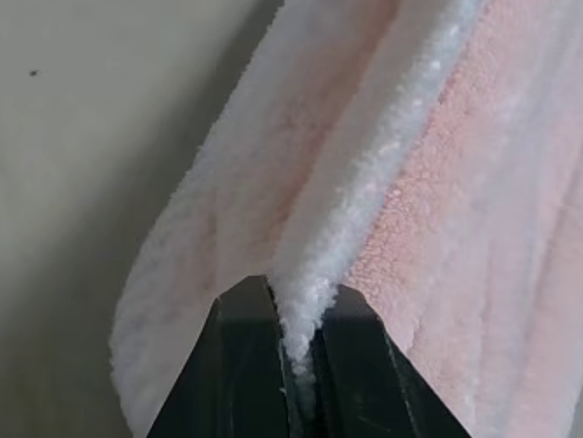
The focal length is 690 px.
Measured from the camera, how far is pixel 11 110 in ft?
0.50

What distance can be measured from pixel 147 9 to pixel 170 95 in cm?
2.7

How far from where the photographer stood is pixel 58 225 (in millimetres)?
143

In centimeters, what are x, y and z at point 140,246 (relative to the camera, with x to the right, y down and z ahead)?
(-3.3, 0.6, 14.6)

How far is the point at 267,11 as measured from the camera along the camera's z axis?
0.19m

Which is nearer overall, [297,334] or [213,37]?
[297,334]

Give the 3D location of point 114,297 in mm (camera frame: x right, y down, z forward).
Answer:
(-37, 17, 140)

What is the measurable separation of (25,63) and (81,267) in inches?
2.14

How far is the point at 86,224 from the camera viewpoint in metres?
0.14

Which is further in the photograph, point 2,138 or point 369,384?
point 2,138

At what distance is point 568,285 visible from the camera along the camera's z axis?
0.542ft

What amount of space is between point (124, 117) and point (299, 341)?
0.10 meters

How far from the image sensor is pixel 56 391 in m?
0.13

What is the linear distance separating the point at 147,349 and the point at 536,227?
0.305 ft

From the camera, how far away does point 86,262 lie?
0.464 ft

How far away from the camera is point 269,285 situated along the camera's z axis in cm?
8.4

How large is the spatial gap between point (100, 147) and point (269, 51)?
0.162ft

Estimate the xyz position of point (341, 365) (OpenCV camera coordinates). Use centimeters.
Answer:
(0.5, 1.5, 7.2)

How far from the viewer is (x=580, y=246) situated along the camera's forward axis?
0.563ft

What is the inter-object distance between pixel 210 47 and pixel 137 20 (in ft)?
0.07
